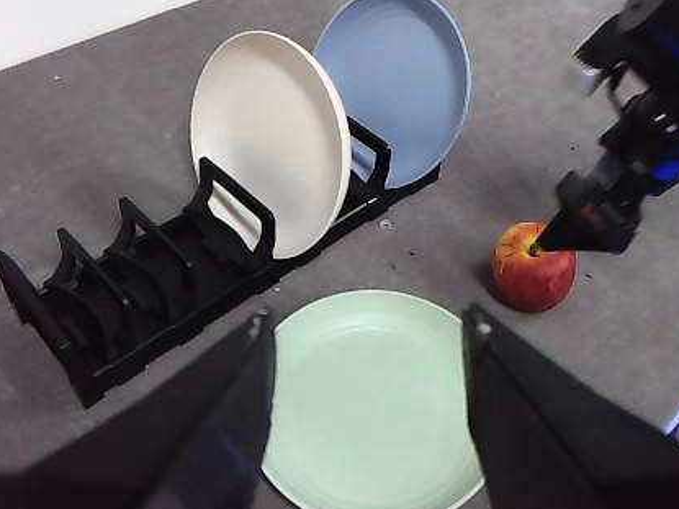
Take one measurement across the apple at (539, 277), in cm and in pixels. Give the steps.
Real size ≈ 7.4 cm
Opposite edges: (499, 238), (563, 299)
Size in pixels = √((563 - 499)² + (299 - 238)²) = 88 px
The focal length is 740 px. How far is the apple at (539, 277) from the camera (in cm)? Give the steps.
Depth = focal length · real size / size in pixels = 740 · 7.4 / 88 = 62.2 cm
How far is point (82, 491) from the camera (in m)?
0.063
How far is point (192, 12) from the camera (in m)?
1.001
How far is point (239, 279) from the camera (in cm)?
65.2
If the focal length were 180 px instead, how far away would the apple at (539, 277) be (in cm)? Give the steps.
Depth = focal length · real size / size in pixels = 180 · 7.4 / 88 = 15.1 cm
